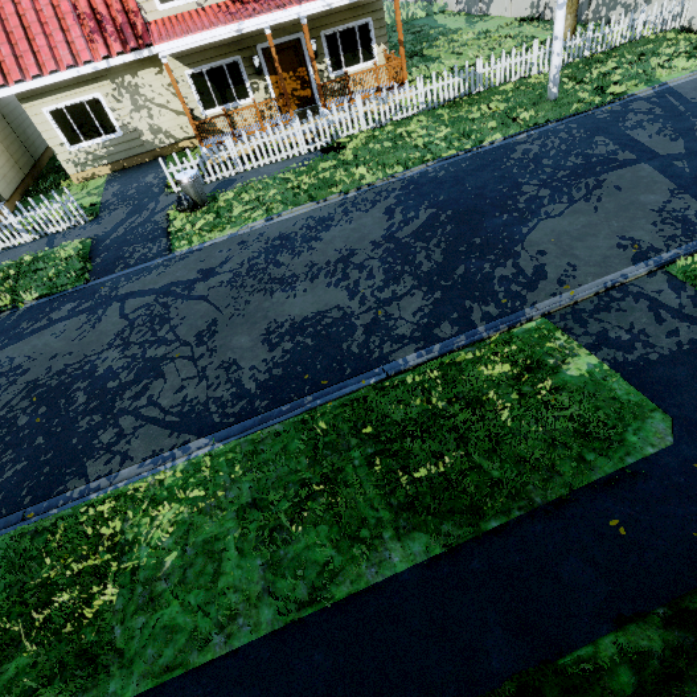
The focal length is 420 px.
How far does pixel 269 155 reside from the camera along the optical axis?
1520 cm

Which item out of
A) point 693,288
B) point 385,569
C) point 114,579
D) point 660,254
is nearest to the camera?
point 385,569

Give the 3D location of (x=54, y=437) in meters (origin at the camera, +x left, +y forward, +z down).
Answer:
(4.85, 7.29, 1.50)

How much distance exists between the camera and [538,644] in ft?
11.6

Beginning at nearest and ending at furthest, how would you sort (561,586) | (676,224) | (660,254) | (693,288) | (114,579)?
(561,586) < (114,579) < (693,288) < (660,254) < (676,224)

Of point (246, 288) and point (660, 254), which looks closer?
point (660, 254)

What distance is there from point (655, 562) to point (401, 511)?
2.55 m

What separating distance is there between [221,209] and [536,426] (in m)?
10.8

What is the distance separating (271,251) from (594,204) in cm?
724

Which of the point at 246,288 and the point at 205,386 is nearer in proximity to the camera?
the point at 205,386

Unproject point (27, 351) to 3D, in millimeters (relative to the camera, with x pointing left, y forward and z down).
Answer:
(6824, 9528, 101)

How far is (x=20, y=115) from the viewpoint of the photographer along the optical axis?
2062 cm

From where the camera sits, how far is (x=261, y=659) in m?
4.00

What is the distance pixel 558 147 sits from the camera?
11.3m

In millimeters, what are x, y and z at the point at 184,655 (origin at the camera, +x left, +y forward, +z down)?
(1649, 4206, 3112)

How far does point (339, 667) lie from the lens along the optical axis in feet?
12.4

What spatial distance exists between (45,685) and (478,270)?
27.3 ft

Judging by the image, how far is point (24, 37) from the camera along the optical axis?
1506cm

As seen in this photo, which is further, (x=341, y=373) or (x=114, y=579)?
(x=341, y=373)

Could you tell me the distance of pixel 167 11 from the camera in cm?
1464

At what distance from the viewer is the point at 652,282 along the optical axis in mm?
6736

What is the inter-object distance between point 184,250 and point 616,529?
11205 millimetres

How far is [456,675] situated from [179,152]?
19190mm
